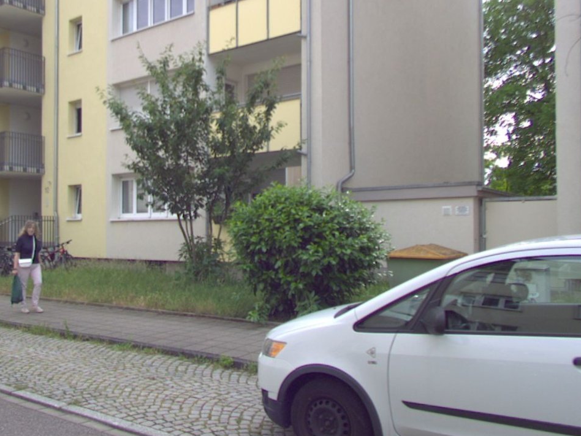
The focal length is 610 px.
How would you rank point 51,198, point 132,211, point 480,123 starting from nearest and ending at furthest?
point 132,211 → point 51,198 → point 480,123

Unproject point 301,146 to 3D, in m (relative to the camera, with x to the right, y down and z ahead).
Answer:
(0.20, -1.44, 12.86)

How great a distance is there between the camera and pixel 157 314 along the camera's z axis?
397 inches

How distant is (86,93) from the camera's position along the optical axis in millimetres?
19169

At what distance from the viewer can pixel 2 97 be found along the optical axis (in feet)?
66.2

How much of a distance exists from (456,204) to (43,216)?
52.5ft

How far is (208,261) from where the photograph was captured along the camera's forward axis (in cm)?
1249

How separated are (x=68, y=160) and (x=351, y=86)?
9.80 metres

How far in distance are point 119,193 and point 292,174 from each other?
6.43 m

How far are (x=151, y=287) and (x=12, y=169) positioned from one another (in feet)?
30.7

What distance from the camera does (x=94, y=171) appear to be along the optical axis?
18856 millimetres

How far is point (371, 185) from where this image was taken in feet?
54.7

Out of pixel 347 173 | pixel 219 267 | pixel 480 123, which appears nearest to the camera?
pixel 219 267

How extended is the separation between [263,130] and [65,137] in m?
10.1

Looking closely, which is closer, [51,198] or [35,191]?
[51,198]

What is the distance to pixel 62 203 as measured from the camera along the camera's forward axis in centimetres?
1973

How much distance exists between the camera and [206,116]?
37.5 feet

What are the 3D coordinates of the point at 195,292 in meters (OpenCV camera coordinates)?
(-1.78, 1.36, 11.35)

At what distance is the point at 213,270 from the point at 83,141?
9076 mm

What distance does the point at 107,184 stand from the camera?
60.8ft

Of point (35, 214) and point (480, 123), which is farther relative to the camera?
point (480, 123)

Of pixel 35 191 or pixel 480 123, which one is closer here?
pixel 35 191

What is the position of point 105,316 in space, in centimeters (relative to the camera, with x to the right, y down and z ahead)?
(-313, 163, 1003)
